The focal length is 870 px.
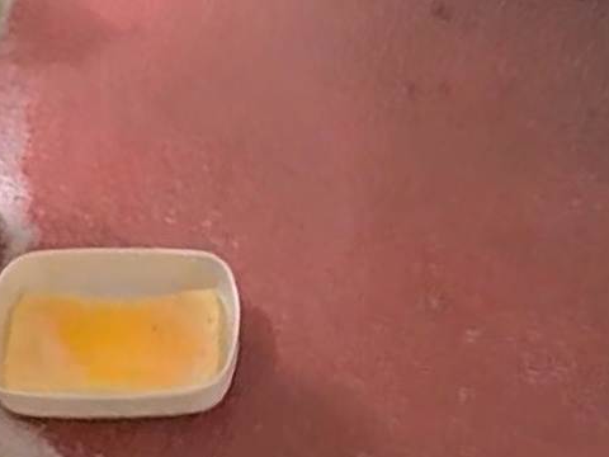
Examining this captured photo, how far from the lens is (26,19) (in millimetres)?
605

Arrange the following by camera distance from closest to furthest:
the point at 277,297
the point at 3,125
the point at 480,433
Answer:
the point at 480,433
the point at 277,297
the point at 3,125

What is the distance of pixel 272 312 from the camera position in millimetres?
476

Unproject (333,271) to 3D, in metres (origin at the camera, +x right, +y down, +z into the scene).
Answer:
(0.016, 0.024, 0.498)

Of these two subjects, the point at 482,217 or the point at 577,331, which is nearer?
the point at 577,331

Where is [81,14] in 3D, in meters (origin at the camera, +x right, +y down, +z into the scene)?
(-0.157, -0.150, 0.617)

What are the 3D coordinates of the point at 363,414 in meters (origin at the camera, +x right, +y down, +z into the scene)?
(0.030, 0.096, 0.446)

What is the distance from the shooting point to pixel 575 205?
528 millimetres

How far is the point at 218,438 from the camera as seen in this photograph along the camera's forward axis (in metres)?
0.43

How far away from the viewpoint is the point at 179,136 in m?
0.55

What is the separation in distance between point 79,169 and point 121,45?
115 mm

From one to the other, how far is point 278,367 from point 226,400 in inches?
1.29

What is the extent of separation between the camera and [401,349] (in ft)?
1.54

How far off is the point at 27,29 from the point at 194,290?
0.826ft

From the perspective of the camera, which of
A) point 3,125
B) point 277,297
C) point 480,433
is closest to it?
point 480,433

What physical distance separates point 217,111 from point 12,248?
15.8cm

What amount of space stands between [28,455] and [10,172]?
181mm

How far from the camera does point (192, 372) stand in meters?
0.45

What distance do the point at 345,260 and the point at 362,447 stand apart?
11.4 centimetres

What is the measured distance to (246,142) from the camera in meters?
0.56

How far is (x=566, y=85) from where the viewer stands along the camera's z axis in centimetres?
59.2

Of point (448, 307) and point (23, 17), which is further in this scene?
point (23, 17)
